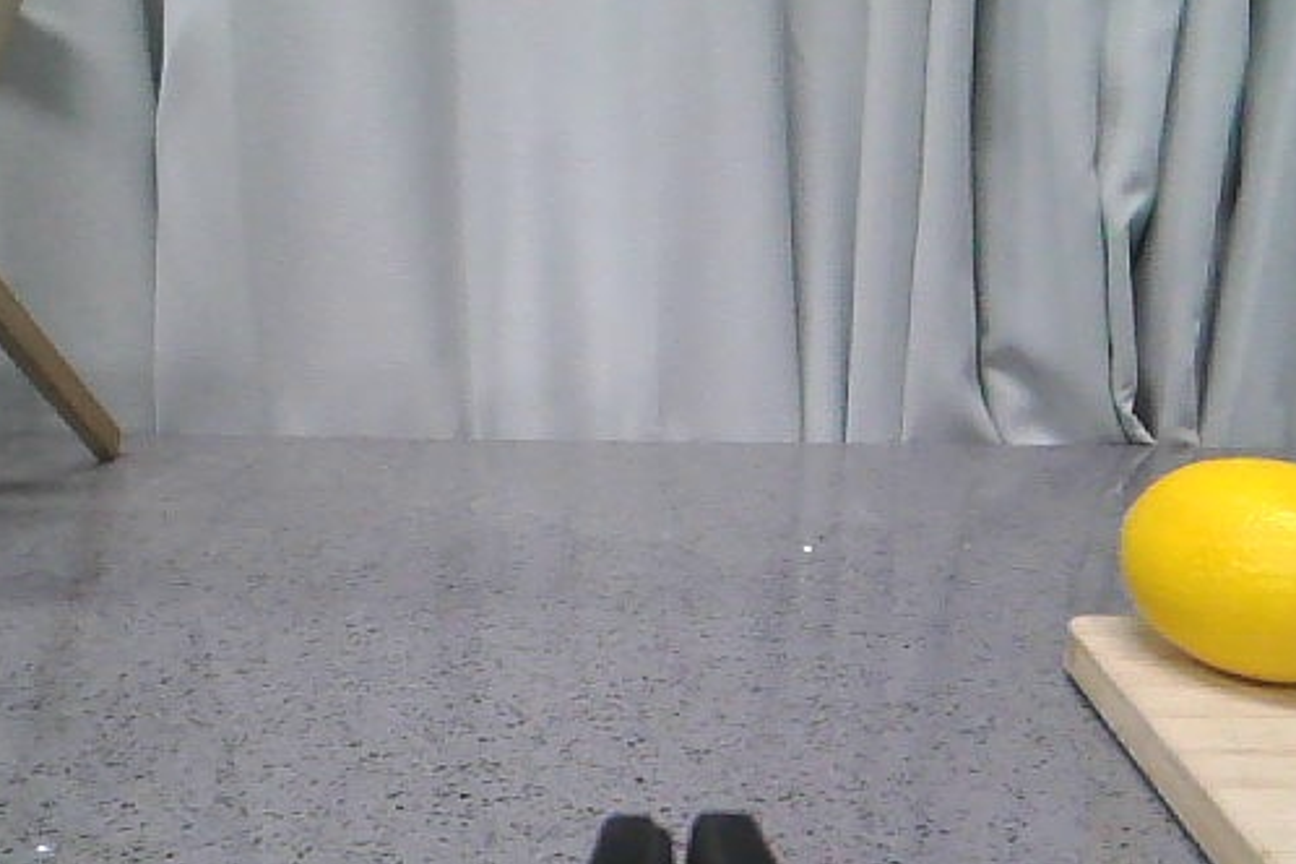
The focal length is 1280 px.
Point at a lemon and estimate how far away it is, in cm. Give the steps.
Location: (1271, 568)
Opposite edges: (1268, 459), (1268, 680)
Apparent size = 680 − 459 = 221 px
Physical size ≈ 6.8 cm
Distance = focal length × physical size / apparent size = 1280 × 6.8 / 221 = 39.4 cm
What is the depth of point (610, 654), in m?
0.454
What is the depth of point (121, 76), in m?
0.696
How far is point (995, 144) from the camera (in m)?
0.722
